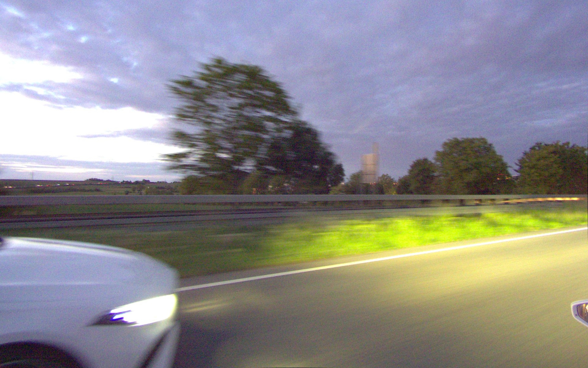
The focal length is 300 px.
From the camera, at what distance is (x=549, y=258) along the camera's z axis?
659cm

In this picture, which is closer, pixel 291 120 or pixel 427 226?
pixel 427 226

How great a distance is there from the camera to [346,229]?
8.34m

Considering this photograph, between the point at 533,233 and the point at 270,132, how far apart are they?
56.7 feet

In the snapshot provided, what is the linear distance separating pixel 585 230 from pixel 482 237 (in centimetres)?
545

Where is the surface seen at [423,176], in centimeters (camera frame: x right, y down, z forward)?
(2295, -161, 5426)

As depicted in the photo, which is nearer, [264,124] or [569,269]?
[569,269]

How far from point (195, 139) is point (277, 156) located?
18.8 feet

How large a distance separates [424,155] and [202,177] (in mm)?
47110

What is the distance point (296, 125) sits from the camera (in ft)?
79.4

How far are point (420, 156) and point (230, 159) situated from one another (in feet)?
138

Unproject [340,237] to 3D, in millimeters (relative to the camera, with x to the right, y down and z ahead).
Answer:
(1071, 1190, 7326)

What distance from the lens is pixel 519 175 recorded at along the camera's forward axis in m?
44.6

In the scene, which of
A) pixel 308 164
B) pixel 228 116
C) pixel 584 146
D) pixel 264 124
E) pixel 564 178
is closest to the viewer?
pixel 228 116

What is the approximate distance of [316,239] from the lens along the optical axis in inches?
304

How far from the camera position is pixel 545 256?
6725 mm

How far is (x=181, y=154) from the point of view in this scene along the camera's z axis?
19659 mm

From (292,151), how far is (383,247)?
16.1 m

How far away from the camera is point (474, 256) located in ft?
21.5

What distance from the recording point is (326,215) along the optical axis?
9568 mm

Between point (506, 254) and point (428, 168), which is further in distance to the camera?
point (428, 168)

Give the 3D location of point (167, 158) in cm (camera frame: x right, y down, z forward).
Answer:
(-880, -184, 2054)

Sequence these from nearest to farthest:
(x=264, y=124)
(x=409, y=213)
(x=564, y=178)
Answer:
(x=409, y=213), (x=264, y=124), (x=564, y=178)
